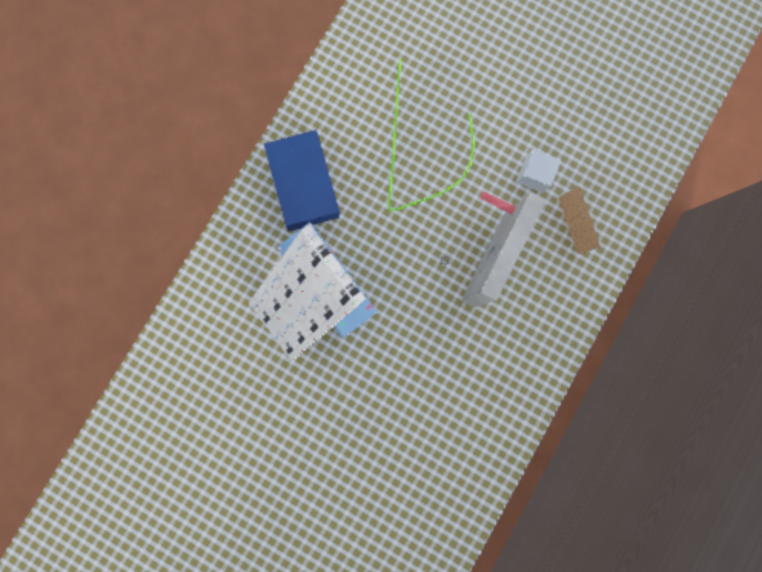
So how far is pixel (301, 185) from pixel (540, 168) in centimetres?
33.0

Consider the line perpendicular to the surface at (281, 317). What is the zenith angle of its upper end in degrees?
65

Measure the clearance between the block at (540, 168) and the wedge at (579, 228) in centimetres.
2.3

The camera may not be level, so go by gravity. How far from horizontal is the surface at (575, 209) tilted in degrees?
79

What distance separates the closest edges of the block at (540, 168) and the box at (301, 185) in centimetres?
25.9

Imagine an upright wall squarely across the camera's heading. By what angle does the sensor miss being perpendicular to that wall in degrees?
7

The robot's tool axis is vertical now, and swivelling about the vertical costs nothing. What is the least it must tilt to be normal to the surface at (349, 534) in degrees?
0

